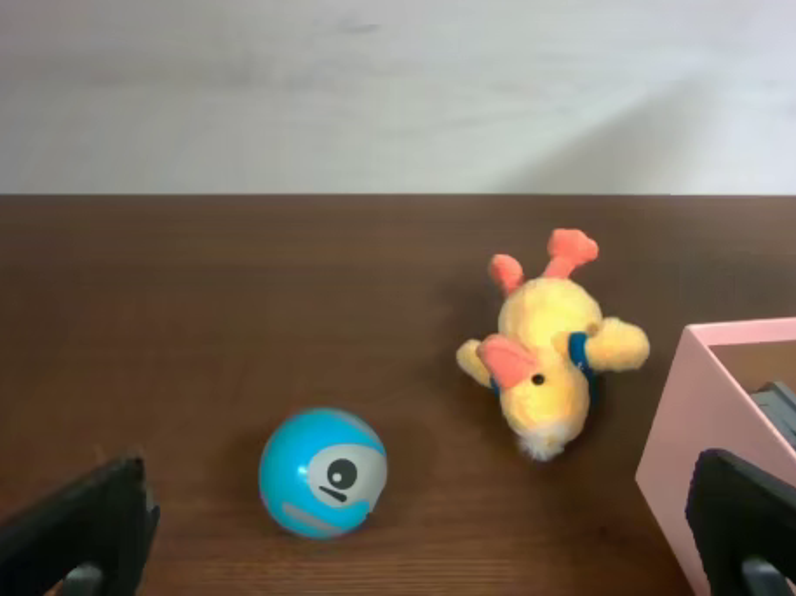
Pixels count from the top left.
To grasp the blue ball, what opening width is needed?
A) 5.5 cm
B) 10.5 cm

A

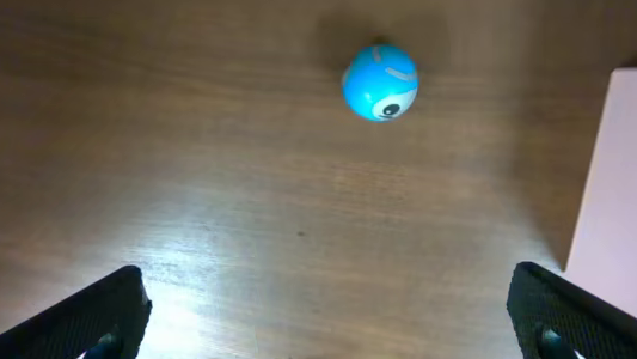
To grasp the round blue-and-grey toy, what opening width is needed?
A) 5.5 cm
B) 3.4 cm

A

